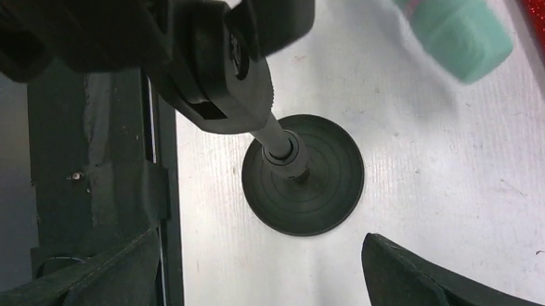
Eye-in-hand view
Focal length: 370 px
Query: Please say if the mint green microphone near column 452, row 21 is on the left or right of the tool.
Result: right
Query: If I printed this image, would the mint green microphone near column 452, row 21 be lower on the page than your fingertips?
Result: no
